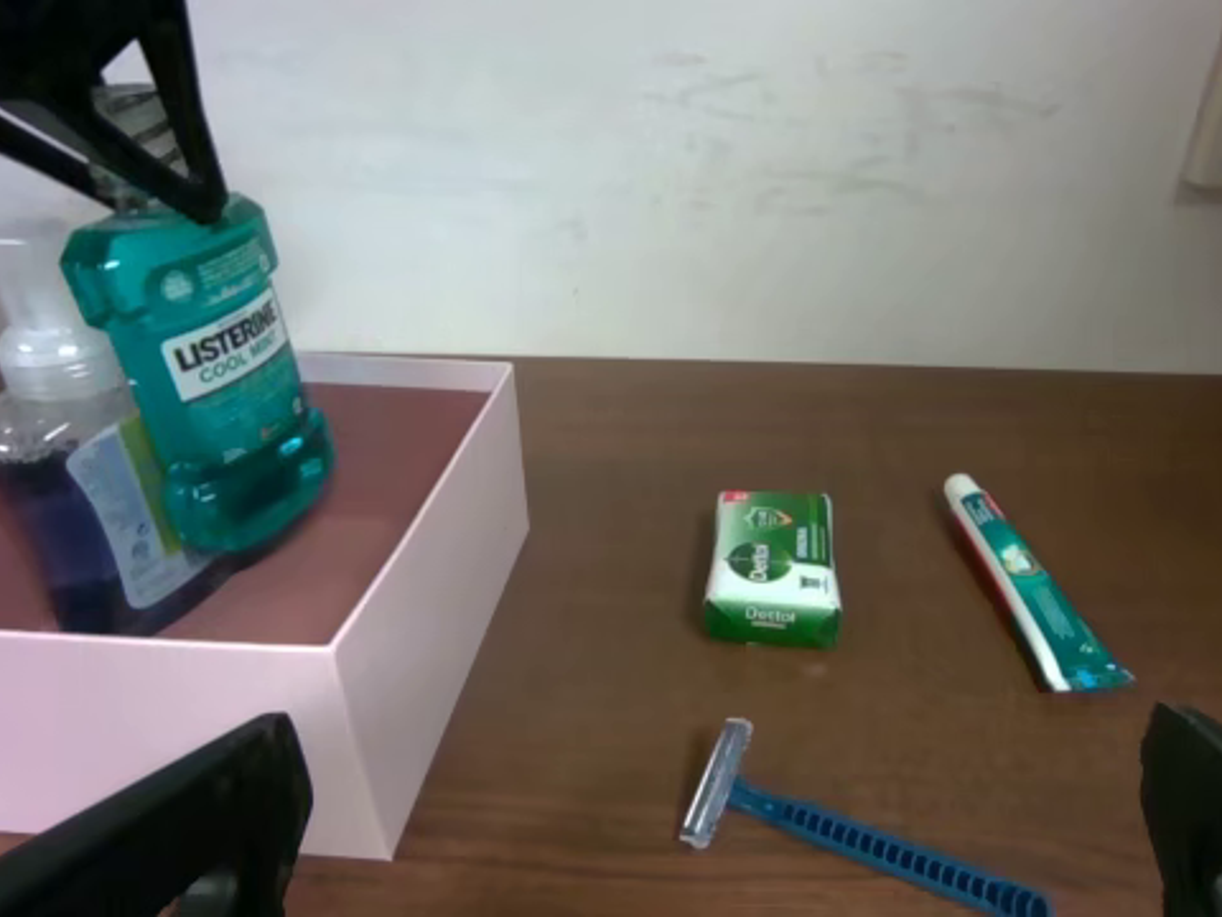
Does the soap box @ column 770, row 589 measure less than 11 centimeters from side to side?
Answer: Yes
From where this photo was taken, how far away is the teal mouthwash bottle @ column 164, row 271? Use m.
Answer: About 0.279 meters.
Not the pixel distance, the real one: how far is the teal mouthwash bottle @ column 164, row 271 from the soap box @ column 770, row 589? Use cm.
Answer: 25.2 centimeters
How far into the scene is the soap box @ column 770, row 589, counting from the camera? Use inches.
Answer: 13.7 inches.
